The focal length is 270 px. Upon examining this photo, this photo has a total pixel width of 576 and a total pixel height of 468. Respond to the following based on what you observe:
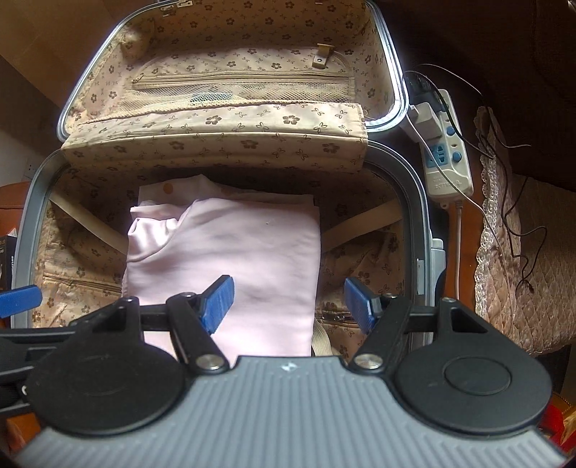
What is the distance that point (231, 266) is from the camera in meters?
0.257

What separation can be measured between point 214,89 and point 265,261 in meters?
0.301

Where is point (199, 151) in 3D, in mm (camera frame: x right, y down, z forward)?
(-94, -84, 253)

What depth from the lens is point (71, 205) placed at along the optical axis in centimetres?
26.6

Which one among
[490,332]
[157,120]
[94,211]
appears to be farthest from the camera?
[94,211]

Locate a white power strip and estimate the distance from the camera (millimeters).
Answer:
(446, 144), 299 millimeters

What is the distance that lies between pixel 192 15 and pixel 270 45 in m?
0.174

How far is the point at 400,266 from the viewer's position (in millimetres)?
257

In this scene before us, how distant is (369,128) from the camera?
240 mm

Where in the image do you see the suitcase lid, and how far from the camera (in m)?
(230, 54), 0.403 m

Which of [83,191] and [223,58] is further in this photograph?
[223,58]

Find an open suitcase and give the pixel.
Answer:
(40,187)

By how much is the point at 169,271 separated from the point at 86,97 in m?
0.302

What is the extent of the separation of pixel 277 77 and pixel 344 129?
0.769ft

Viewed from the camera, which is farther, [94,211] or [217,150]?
[94,211]

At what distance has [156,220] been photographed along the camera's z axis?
26.2cm

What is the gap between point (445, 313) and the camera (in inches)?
3.08

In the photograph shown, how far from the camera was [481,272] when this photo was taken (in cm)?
34.3

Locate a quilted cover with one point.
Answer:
[552, 306]

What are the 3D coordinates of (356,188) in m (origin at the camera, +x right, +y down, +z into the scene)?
(0.067, -0.047, 0.270)

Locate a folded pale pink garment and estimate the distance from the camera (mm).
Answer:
[230, 252], 258 mm

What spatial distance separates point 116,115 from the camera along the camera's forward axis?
25.4 cm
